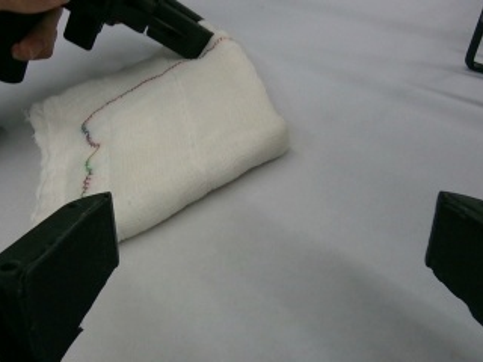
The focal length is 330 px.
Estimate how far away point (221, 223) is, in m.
0.160
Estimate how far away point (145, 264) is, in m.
0.156
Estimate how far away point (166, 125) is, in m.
0.189
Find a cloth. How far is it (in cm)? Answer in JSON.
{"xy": [157, 131], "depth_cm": 18.9}
